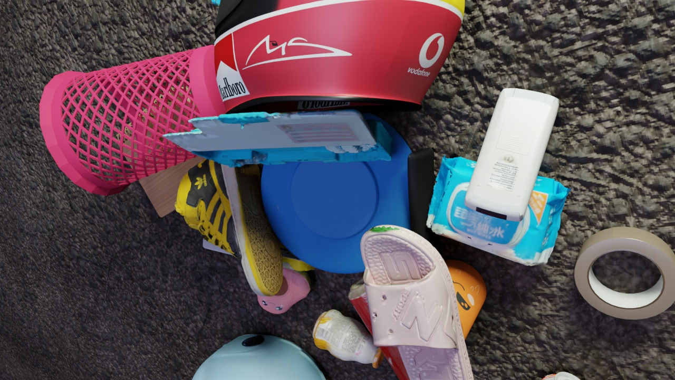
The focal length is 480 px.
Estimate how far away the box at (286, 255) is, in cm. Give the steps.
Edge pixels: (203, 240), (312, 266)
Real span parallel to the image plane ≈ 17.5 cm
Span in pixels = √((312 − 203)² + (266 − 240)²) = 112 px
Distance from the camera = focal length × real span / span in pixels = 480 × 17.5 / 112 = 75.0 cm
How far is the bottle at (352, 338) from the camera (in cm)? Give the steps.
Edge pixels: (314, 323), (382, 360)
Real span parallel to the image plane ≈ 11.5 cm
Span in pixels = √((382 − 314)² + (360 − 323)²) = 77 px
Distance from the camera = focal length × real span / span in pixels = 480 × 11.5 / 77 = 71.7 cm
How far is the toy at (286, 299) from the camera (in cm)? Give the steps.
Edge pixels: (304, 272), (268, 312)
Real span parallel to the image plane ≈ 8.4 cm
Span in pixels = √((304 − 268)² + (312 − 272)²) = 54 px
Distance from the camera = focal length × real span / span in pixels = 480 × 8.4 / 54 = 74.7 cm
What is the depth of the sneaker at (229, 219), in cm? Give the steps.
Edge pixels: (181, 179), (282, 282)
Real span parallel to the image plane ≈ 20.6 cm
Span in pixels = √((282 − 181)² + (282 − 179)²) = 144 px
Distance from the camera = focal length × real span / span in pixels = 480 × 20.6 / 144 = 68.7 cm
